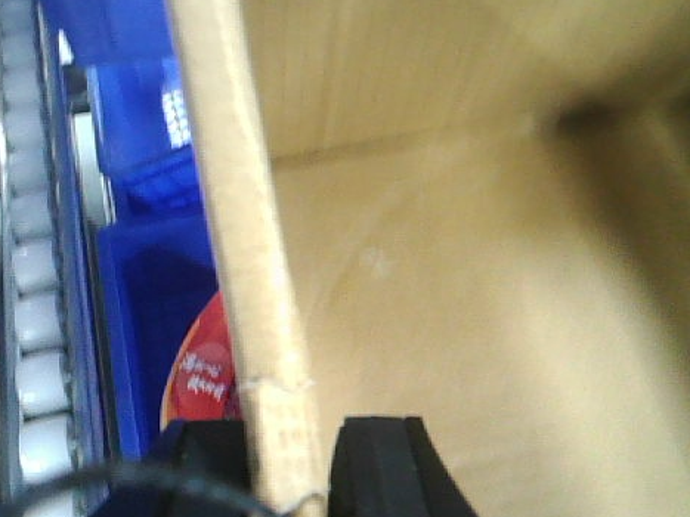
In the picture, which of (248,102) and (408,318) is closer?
(248,102)

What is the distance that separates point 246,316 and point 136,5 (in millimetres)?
435

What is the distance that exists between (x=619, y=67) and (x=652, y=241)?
0.077 metres

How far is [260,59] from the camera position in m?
0.260

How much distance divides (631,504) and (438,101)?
6.94 inches

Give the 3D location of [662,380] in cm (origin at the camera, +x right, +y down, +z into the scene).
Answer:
(12.8, 5.0, 31.0)

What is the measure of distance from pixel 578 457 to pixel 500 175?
12.6 centimetres

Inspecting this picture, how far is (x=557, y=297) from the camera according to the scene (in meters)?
0.317

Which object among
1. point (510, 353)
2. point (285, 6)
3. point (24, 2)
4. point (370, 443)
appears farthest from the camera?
point (24, 2)

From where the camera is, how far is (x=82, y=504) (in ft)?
1.275

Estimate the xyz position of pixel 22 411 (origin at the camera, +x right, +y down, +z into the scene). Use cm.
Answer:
(-16.9, 8.1, 37.2)

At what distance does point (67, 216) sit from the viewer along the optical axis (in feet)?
1.466

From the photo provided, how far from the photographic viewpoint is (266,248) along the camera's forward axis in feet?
0.329

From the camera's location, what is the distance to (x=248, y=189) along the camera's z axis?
0.332 feet

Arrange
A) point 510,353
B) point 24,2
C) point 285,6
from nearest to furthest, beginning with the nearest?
point 285,6 → point 510,353 → point 24,2

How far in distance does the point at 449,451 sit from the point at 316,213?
0.375 ft

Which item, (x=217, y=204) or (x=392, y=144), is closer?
(x=217, y=204)

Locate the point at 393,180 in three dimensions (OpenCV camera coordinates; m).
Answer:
(0.022, -0.035, 0.332)

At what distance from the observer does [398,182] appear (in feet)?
1.088

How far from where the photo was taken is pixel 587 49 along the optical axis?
0.307 metres

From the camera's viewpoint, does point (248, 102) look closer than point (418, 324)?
Yes

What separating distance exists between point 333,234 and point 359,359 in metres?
0.058

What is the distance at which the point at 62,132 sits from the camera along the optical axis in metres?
0.492
